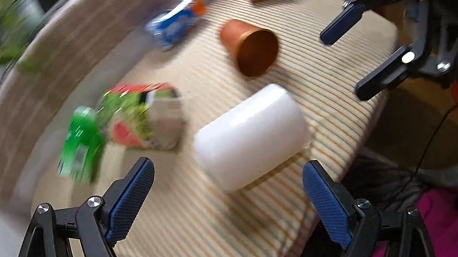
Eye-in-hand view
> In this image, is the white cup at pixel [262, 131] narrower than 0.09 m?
Yes
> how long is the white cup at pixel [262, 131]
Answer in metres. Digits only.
0.099
